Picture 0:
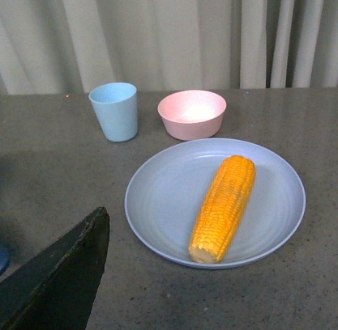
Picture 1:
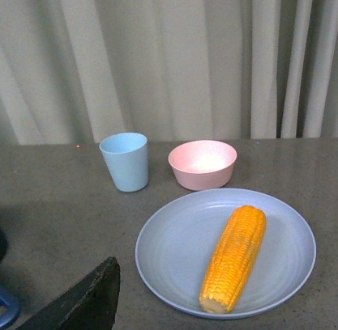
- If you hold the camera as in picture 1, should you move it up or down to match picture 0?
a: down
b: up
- a
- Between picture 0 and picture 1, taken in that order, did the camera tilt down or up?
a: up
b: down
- a
